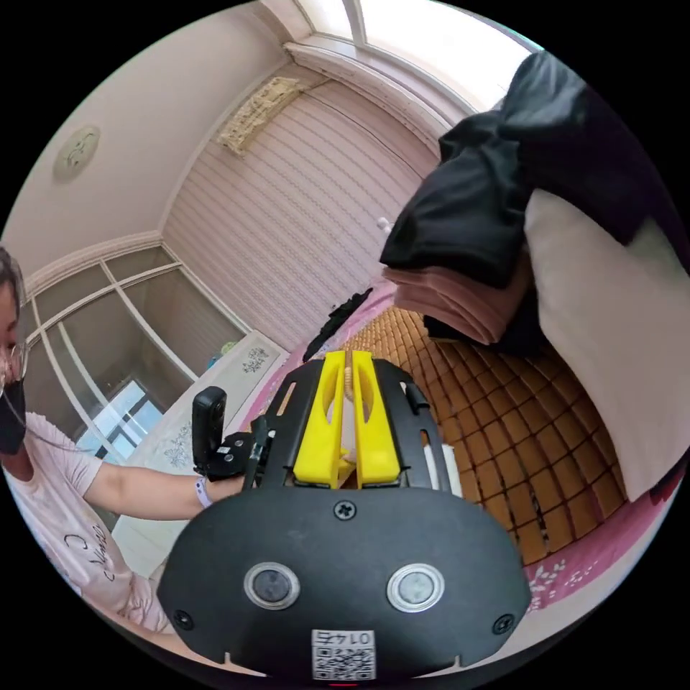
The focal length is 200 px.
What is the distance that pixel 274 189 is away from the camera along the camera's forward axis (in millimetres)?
1673

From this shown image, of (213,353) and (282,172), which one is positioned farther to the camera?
(213,353)

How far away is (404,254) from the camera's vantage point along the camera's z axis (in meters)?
0.256

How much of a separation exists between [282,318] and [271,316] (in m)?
0.152

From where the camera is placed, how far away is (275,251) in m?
2.047

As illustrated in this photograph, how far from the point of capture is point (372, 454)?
0.064 metres

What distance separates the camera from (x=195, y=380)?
167.7 cm

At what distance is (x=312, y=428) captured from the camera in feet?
0.236

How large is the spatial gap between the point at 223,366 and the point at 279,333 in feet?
2.862

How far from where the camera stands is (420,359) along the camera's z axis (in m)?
0.406

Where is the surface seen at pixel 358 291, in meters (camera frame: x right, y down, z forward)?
(0.141, -0.657, 2.203)

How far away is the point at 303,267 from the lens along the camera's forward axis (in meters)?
2.130

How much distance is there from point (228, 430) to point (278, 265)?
1.809 m

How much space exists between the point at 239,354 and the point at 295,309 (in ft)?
2.827

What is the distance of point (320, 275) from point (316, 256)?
8.73 inches

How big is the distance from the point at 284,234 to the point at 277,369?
1.558 meters

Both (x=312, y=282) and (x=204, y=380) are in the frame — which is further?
(x=312, y=282)

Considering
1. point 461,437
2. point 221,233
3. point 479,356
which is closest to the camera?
point 461,437

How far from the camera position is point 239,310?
2.470 m

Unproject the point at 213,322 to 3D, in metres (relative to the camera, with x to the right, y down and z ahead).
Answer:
(-1.712, -0.362, 2.291)

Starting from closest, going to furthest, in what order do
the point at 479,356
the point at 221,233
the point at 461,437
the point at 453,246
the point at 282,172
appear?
1. the point at 453,246
2. the point at 461,437
3. the point at 479,356
4. the point at 282,172
5. the point at 221,233

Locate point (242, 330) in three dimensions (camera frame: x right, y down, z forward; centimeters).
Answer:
(-138.1, -25.8, 250.1)

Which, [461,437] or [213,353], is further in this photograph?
[213,353]
